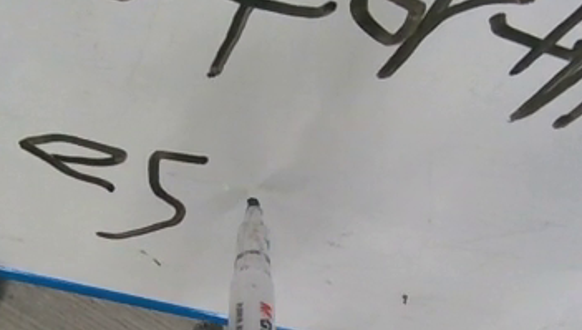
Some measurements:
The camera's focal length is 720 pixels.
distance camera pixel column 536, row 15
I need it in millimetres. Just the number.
145

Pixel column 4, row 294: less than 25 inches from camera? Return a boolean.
True

